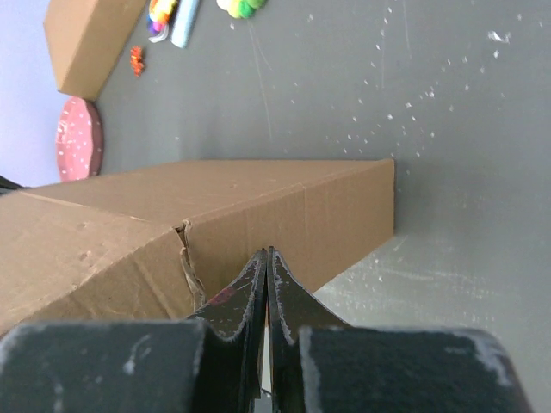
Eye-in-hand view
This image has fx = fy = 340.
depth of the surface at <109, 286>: 10.9 cm.
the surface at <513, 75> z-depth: 21.1 cm.
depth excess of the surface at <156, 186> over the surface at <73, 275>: 12.3 cm.
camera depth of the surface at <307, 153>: 31.7 cm.
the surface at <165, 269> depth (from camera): 12.3 cm.
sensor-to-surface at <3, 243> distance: 14.9 cm.
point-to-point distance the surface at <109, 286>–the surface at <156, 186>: 13.2 cm.
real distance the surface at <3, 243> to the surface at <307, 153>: 23.7 cm.
